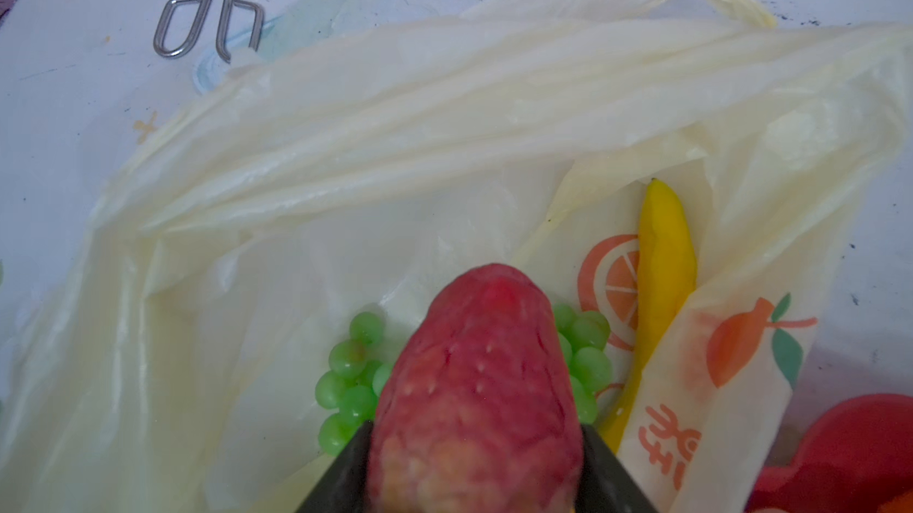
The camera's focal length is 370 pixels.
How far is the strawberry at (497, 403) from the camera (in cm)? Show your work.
Actual size ≈ 4.5 cm
Edge pixels: (378, 403), (574, 403)
Size in pixels = 574 - 378 = 196 px
Depth = focal length × actual size / size in pixels = 370 × 4.5 / 196 = 8.5 cm
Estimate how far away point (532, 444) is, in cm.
7.4
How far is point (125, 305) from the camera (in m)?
0.098
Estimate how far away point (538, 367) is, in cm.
8.7
